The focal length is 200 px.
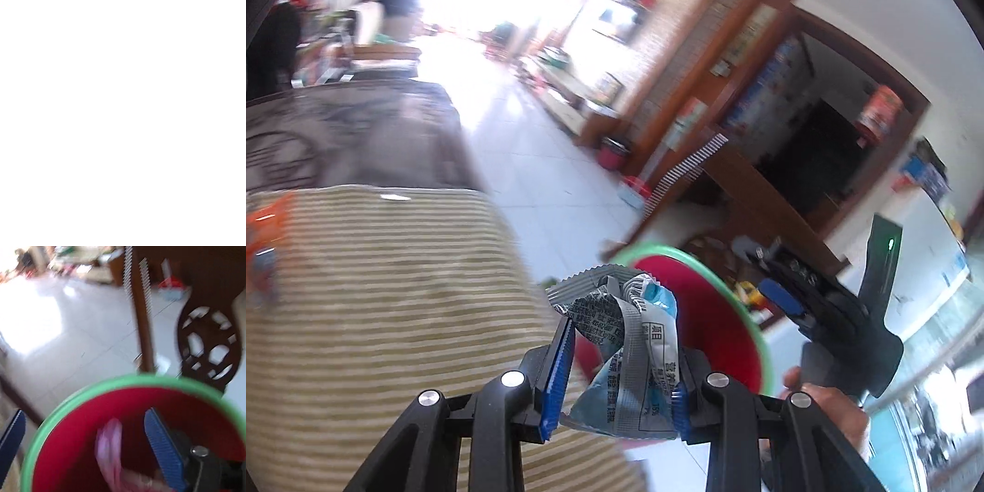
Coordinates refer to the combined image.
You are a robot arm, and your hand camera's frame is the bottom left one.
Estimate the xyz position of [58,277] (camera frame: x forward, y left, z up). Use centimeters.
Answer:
(350.4, 120.1, 178.1)

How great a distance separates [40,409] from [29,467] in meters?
1.244

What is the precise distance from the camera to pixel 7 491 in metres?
0.209

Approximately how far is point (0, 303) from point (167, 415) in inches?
174.19

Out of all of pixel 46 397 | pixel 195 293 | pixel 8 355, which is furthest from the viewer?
pixel 8 355

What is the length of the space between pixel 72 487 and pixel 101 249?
3067mm

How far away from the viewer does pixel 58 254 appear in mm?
3144

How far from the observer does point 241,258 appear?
0.813ft

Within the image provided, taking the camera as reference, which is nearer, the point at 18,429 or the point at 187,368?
the point at 18,429

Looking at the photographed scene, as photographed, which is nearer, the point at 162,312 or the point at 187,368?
the point at 187,368

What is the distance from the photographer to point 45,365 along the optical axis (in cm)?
166.5

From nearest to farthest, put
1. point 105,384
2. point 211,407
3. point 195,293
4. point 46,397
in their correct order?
point 211,407 → point 105,384 → point 195,293 → point 46,397

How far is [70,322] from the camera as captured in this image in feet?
6.842

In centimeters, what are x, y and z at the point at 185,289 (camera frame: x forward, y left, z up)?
(187.4, -65.4, 78.4)

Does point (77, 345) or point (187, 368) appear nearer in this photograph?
point (187, 368)

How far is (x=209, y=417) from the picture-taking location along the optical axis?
0.220 m

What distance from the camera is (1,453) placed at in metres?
0.073

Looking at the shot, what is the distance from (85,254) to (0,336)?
176.8 centimetres

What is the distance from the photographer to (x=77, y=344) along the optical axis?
5.791 feet

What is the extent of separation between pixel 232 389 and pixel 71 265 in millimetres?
2919

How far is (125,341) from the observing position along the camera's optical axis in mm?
1619

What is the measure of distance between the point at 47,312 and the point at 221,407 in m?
2.628

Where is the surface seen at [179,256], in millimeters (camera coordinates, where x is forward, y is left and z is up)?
(329, -116, 207)
